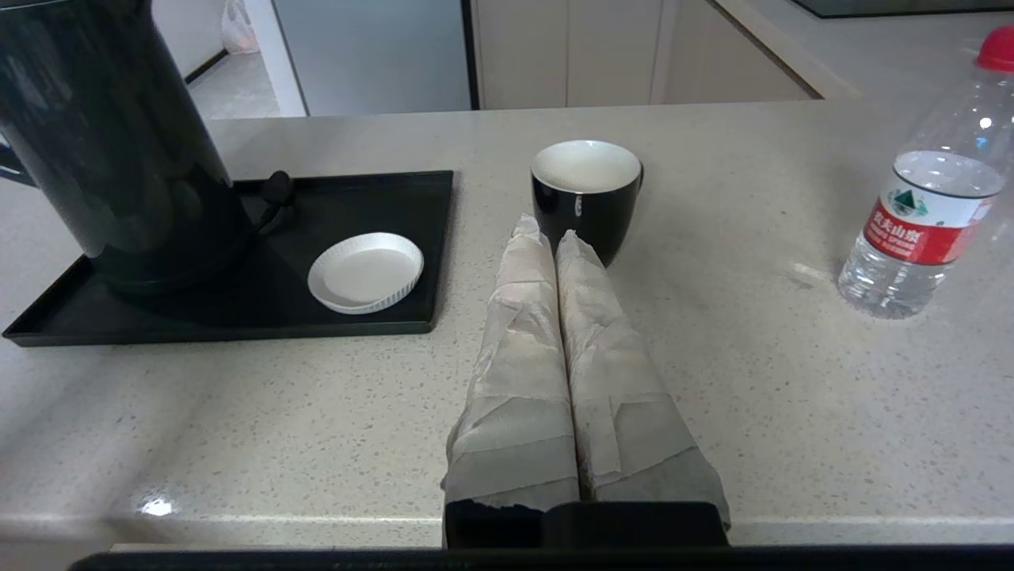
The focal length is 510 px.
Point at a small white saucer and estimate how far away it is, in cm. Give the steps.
Pixel: (364, 272)
Endpoints: (313, 295), (420, 252)
Span in pixels = sqrt((420 - 313)^2 + (295 - 252)^2) = 115 px
True span ≈ 9.6 cm
Distance from the camera = focal length * true span / span in pixels = 510 * 9.6 / 115 = 42.6 cm
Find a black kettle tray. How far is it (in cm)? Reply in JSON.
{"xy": [255, 304], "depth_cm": 42.2}
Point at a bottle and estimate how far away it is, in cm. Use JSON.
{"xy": [941, 189], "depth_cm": 33.0}
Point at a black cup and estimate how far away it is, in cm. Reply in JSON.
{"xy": [586, 171], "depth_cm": 43.3}
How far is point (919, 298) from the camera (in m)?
0.38
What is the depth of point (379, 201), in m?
0.53
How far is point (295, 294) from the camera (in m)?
0.43
